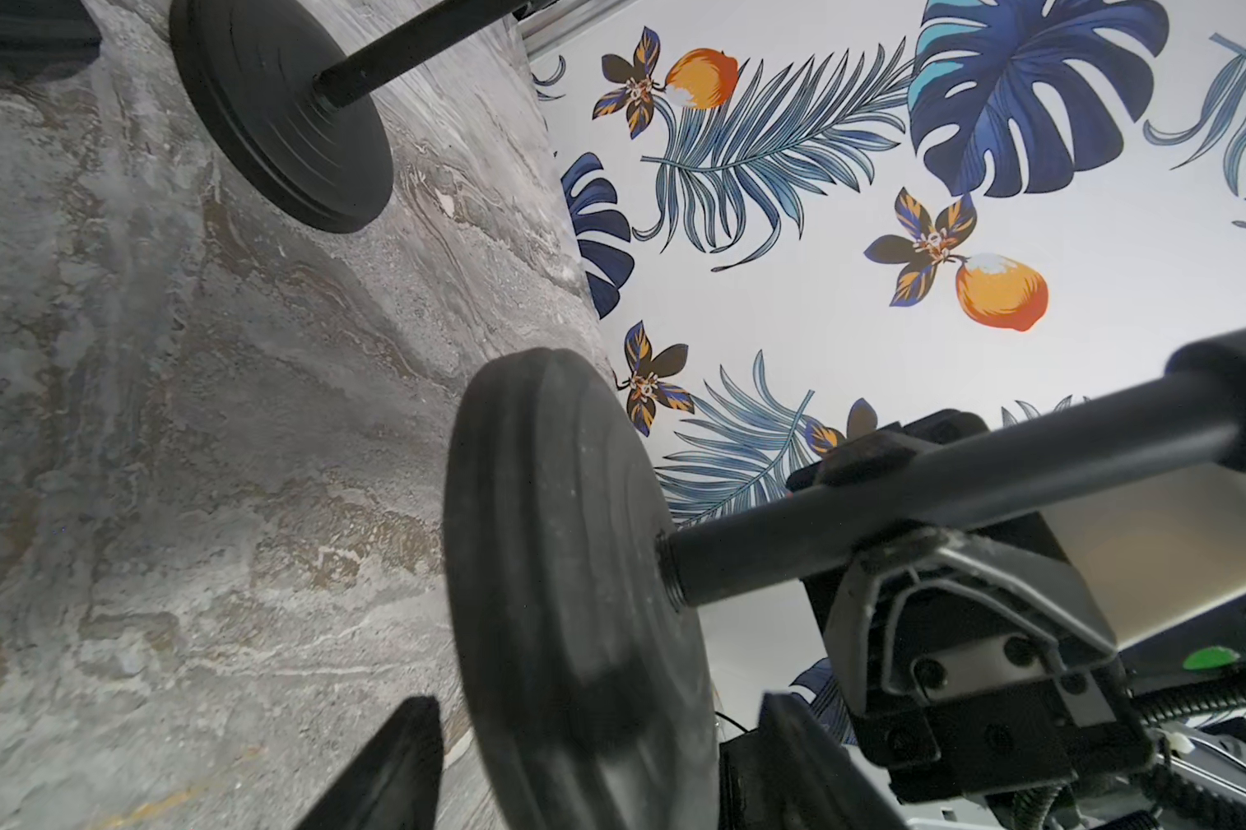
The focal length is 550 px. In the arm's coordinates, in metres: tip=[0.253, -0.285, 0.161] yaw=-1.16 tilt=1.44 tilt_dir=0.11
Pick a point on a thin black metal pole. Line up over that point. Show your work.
Thin black metal pole: pixel (1167, 425)
Where the gripper would land: (66, 809)
Error right in the image ~ 0.020 m
Error up in the image ~ 0.041 m
Image right, in the arm's axes = (cos(yaw), sin(yaw)) = (cos(-1.16), sin(-1.16)) = (0.399, -0.917)
Image up, in the arm's axes = (-sin(yaw), cos(yaw)) = (0.917, 0.399)
Move = error right * image right + error up * image up = 0.020 * (0.399, -0.917) + 0.041 * (0.917, 0.399) = (0.046, -0.002) m
Goal = tip + move = (0.253, -0.285) + (0.046, -0.002) = (0.299, -0.287) m
Length of the move = sqrt(0.046**2 + (-0.002)**2) = 0.046 m
Lined up to begin with (within 0.02 m)? 0.046 >= 0.02, so no
